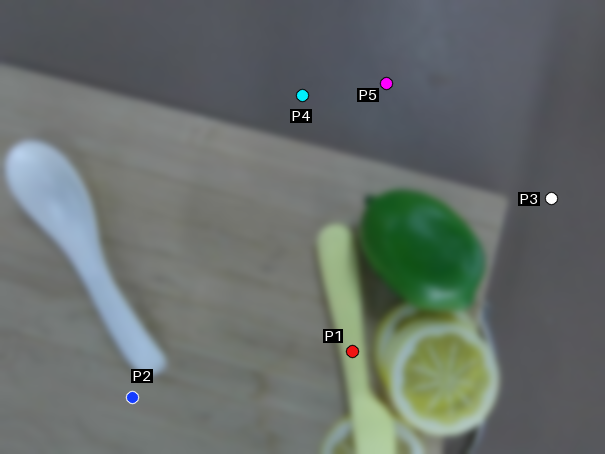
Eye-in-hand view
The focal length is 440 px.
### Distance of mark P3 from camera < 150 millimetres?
no

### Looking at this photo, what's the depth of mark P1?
approx. 242 millimetres

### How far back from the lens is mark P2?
approx. 254 millimetres

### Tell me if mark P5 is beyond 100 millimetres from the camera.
yes

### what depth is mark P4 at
approx. 278 millimetres

